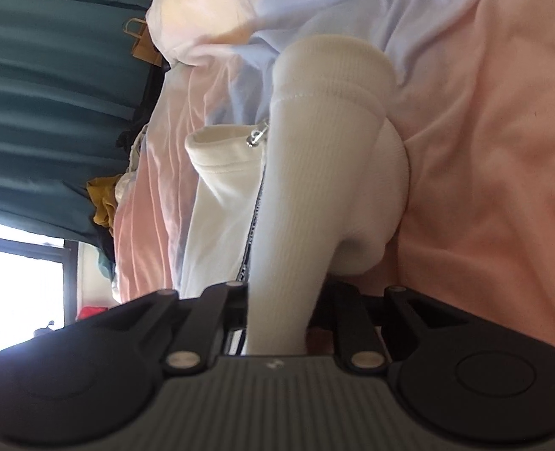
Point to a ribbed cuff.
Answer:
[293,203]

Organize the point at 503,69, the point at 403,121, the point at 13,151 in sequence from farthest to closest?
1. the point at 13,151
2. the point at 403,121
3. the point at 503,69

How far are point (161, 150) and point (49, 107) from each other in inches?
52.53

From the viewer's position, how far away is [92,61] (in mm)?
1284

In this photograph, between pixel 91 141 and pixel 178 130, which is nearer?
pixel 178 130

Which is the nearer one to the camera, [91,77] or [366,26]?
[366,26]

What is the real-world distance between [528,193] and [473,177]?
25mm

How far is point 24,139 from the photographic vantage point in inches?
46.07

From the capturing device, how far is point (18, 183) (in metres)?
1.151

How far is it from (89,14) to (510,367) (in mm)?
1968

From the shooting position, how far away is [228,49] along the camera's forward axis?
31.5cm

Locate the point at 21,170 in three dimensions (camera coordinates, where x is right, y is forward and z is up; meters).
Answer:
(-1.280, 1.171, 0.238)

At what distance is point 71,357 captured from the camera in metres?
0.053

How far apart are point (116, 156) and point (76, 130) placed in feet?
0.865

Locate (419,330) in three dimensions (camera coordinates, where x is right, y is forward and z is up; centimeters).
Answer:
(3.3, 6.6, -2.5)

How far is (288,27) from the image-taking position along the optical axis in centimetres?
22.7

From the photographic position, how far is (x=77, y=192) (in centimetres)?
132.1

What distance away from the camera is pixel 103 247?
3.963 ft
